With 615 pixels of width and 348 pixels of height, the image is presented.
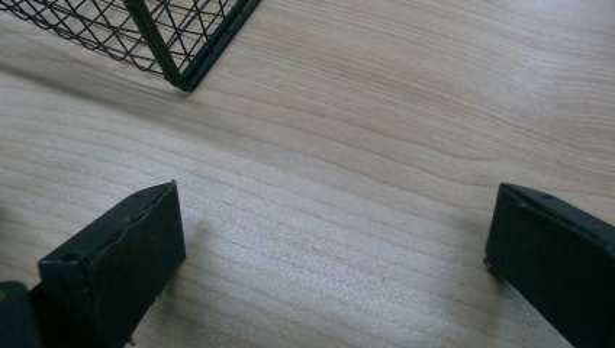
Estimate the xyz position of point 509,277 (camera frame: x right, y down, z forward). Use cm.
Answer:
(5.0, 2.6, 7.7)

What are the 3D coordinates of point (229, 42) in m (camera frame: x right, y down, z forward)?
(-0.033, -0.056, 0.135)

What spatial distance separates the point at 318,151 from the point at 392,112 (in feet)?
0.108

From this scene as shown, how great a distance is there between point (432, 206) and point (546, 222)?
3.7 cm

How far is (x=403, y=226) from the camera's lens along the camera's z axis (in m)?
0.099

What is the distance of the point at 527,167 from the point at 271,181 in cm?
8.8

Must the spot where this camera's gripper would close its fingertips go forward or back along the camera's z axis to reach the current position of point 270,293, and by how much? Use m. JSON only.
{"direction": "back", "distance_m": 0.022}

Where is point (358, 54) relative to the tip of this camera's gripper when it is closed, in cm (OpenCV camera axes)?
(1.3, -5.7, 2.0)

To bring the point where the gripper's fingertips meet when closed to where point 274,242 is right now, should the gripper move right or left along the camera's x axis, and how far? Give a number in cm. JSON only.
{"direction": "left", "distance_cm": 1.9}

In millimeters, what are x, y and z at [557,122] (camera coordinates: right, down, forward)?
(93, -19, 116)

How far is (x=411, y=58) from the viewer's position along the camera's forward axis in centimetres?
13.1

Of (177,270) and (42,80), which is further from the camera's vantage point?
(42,80)

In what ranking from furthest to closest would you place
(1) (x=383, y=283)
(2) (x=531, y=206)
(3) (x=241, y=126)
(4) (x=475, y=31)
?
(4) (x=475, y=31)
(3) (x=241, y=126)
(1) (x=383, y=283)
(2) (x=531, y=206)

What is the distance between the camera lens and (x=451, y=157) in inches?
4.33

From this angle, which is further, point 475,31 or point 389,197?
point 475,31

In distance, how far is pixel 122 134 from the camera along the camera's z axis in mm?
115

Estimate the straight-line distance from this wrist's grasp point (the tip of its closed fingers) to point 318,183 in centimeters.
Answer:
0.9

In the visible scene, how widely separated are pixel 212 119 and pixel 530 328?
0.120 meters

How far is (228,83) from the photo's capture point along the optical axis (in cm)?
12.5

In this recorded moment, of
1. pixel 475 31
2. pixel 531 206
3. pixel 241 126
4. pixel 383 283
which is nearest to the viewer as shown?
pixel 531 206

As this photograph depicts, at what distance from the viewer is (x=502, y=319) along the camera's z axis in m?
0.087

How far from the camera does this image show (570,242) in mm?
62

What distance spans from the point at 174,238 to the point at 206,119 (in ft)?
0.177

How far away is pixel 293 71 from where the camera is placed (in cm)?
12.8

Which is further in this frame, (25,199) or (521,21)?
(521,21)

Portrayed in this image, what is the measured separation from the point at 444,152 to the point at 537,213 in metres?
0.045

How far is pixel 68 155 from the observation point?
0.366 ft
